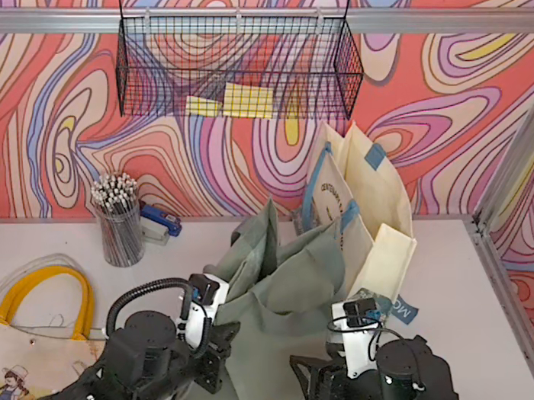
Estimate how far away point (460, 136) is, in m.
1.12
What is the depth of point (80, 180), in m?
1.19
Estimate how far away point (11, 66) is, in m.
1.00
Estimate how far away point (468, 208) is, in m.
1.27
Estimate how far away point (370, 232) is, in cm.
88.2
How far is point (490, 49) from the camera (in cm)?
97.4
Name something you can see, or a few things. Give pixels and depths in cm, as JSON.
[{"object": "blue stapler", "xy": [171, 224], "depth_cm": 118.9}, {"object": "metal cup of pencils", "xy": [116, 196], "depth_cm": 101.4}, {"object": "yellow sticky notes", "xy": [237, 100], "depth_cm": 93.4}]
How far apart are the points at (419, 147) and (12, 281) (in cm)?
86.4
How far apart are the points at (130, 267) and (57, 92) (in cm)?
36.3
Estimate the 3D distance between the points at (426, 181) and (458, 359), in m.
0.41
